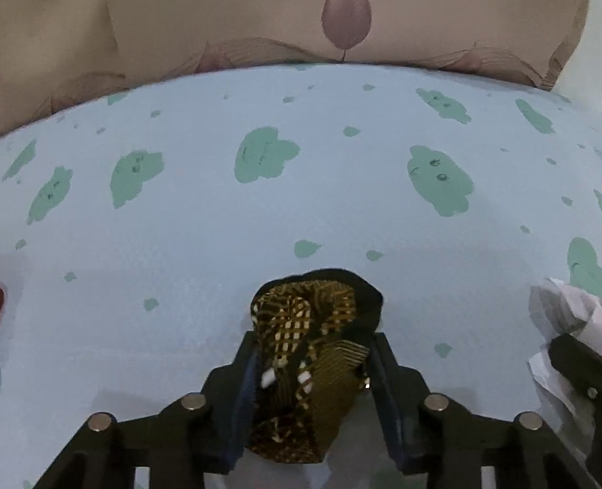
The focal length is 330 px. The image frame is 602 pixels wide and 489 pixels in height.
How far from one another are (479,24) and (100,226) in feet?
1.33

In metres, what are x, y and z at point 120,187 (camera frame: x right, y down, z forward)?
(-0.129, -0.041, 0.204)

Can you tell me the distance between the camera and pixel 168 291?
150 mm

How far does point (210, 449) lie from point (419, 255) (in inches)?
5.23

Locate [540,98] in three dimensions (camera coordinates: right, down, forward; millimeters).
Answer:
(308, -193, 304)

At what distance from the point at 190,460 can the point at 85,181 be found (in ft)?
0.78

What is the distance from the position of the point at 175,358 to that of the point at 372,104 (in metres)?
0.25

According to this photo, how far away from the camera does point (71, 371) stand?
0.12 meters

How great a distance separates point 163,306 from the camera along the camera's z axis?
14.5 cm

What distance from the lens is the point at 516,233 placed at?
0.17 m

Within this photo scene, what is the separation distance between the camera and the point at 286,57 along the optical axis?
0.31m

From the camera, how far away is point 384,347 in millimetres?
103

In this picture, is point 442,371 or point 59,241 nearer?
point 442,371

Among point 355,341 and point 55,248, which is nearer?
point 355,341

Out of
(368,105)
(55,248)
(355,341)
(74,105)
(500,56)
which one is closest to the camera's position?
(355,341)

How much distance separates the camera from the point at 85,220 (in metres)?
0.18

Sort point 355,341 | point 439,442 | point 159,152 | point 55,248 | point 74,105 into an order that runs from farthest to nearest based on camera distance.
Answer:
point 74,105
point 159,152
point 55,248
point 355,341
point 439,442

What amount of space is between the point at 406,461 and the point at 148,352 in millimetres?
117

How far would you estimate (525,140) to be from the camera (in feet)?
0.78

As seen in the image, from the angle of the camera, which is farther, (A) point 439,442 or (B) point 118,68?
(B) point 118,68

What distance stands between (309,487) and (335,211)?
0.14 metres

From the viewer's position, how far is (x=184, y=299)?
14.8cm

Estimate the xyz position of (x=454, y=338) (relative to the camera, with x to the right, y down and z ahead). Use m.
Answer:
(0.068, 0.042, 0.129)
